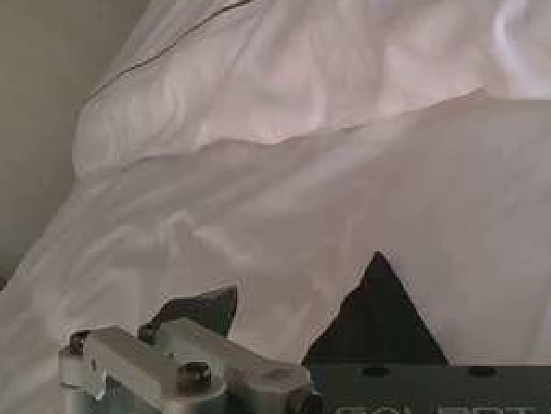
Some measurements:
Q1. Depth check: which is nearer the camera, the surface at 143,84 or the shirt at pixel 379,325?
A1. I'd say the shirt at pixel 379,325.

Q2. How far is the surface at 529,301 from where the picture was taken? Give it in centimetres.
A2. 30.1 centimetres.

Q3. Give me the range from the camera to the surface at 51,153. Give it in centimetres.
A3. Its depth is about 347.1 centimetres.

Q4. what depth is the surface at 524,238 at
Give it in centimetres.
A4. It's about 32.2 centimetres away.

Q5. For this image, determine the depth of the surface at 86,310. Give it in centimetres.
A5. It's about 85.3 centimetres away.

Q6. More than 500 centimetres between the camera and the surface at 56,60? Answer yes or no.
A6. No.

